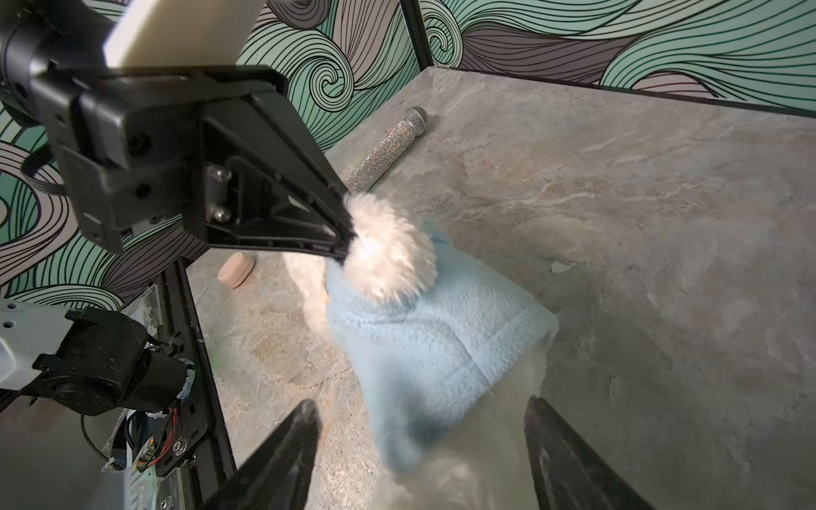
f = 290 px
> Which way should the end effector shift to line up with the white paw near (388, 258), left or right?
From what I can see, left.
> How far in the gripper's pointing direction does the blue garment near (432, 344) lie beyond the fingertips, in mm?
I'd say 29 millimeters.
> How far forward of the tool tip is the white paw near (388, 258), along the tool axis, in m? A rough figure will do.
About 0.04 meters along the axis.
